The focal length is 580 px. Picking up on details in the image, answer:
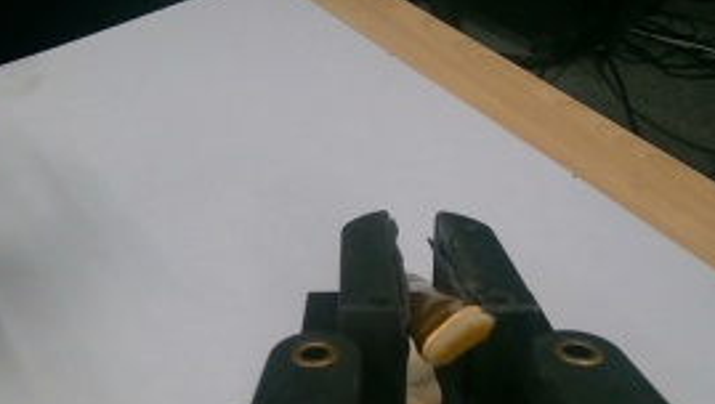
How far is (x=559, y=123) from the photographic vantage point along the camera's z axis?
48.7 centimetres

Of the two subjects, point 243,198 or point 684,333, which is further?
point 243,198

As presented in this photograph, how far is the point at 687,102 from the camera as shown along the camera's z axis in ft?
5.071

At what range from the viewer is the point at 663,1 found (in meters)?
1.838

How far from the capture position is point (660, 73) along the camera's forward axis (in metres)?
1.634

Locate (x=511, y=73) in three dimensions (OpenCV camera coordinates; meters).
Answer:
(0.142, -0.119, 0.536)

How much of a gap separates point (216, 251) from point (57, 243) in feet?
0.340

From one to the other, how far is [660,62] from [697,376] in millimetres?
1600

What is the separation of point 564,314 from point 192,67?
1.191 feet

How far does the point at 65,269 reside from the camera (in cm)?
35.9

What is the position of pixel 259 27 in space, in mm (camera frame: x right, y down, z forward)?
(-92, -163, 550)

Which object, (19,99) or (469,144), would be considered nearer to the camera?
(469,144)

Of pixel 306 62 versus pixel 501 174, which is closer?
pixel 501 174

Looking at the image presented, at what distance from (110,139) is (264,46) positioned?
165 millimetres

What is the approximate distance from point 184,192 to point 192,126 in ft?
0.236

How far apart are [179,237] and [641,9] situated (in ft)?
5.745

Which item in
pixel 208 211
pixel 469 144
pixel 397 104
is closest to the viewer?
pixel 208 211

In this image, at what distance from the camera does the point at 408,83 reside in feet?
1.614

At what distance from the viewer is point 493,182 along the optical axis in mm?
414

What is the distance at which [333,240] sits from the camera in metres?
0.377

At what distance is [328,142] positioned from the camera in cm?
44.1

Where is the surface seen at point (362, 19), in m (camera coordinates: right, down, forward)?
(0.006, -0.185, 0.595)

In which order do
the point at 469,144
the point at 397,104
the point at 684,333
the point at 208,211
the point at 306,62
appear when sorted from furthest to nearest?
1. the point at 306,62
2. the point at 397,104
3. the point at 469,144
4. the point at 208,211
5. the point at 684,333
